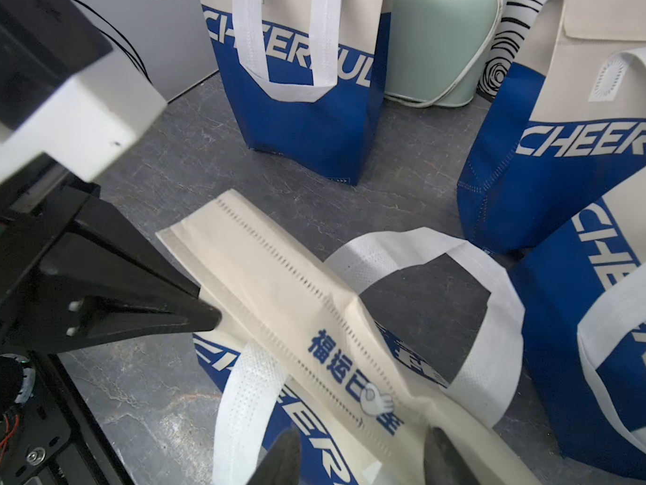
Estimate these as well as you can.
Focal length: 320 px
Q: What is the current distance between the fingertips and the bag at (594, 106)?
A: 311 millimetres
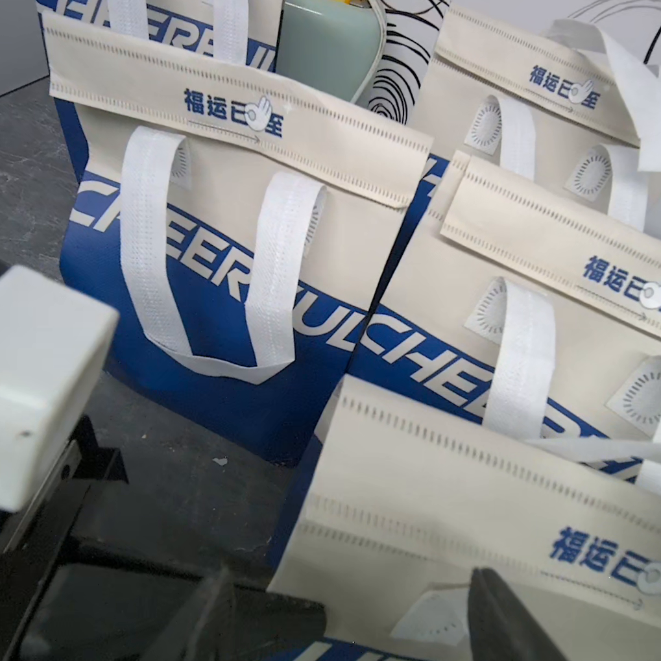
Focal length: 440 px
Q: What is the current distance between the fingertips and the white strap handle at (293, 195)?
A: 161 millimetres
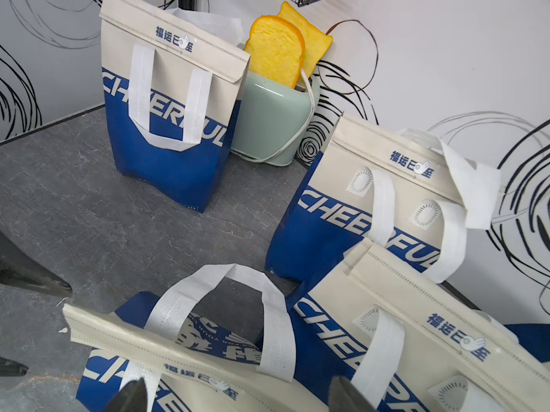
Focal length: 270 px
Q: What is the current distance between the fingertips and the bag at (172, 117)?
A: 384 millimetres
